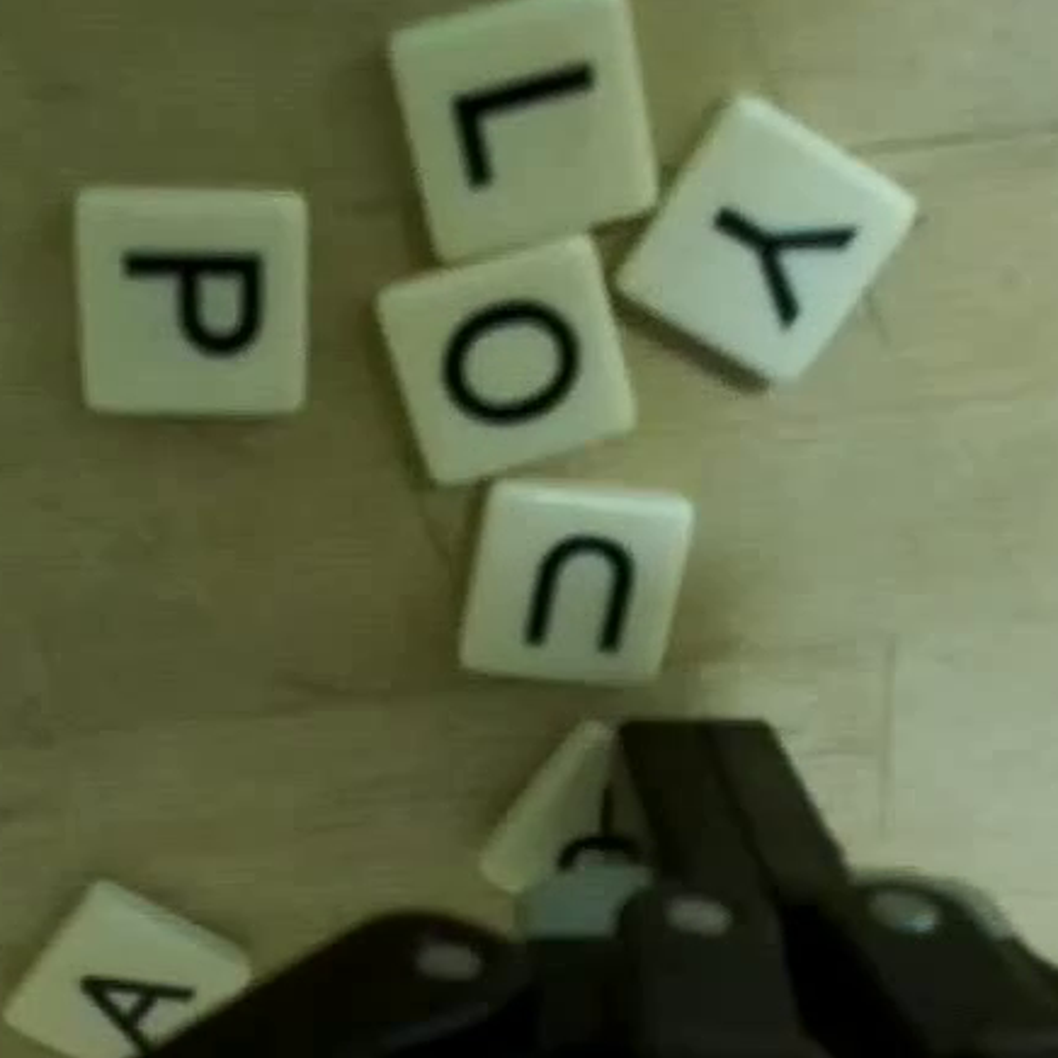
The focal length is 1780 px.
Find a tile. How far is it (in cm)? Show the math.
Location: (518, 74)
Opposite edges: (410, 149), (643, 90)
Span in the image = √((643 - 410)² + (149 - 90)²) = 240 px
Actual span ≈ 1.9 cm
Depth = focal length · actual span / span in the image = 1780 · 1.9 / 240 = 14.1 cm
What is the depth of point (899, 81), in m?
0.145
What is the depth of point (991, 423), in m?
0.160
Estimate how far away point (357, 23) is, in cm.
14.1
